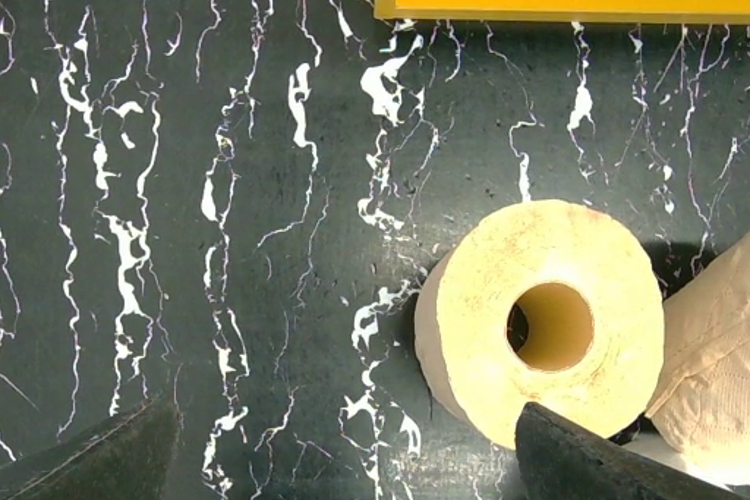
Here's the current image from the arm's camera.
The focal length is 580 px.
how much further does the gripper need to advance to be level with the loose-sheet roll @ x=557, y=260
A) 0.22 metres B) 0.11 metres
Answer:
B
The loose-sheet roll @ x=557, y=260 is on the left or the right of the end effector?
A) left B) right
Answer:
B
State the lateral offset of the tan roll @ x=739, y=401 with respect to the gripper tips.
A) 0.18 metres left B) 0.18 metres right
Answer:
B
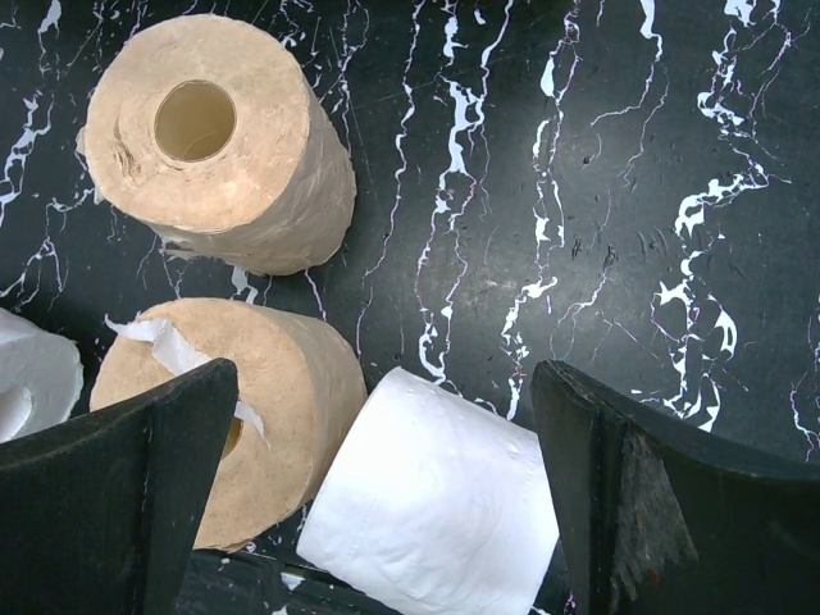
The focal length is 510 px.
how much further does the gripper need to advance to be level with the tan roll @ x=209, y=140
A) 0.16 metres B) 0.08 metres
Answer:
A
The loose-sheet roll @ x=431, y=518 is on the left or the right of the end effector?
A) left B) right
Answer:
B
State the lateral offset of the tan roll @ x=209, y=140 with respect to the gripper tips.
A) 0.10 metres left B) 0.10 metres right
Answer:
A
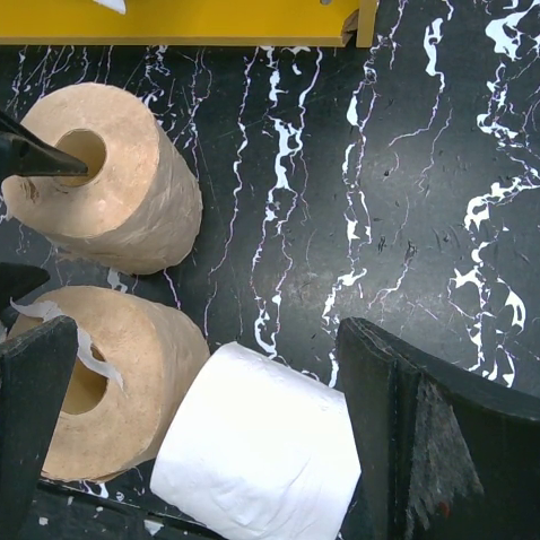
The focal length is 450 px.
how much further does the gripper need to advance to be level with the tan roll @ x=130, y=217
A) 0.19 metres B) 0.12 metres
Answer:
B
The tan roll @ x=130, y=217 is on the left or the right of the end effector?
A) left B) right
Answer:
A
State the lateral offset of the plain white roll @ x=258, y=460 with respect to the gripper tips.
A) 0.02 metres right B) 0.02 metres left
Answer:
A
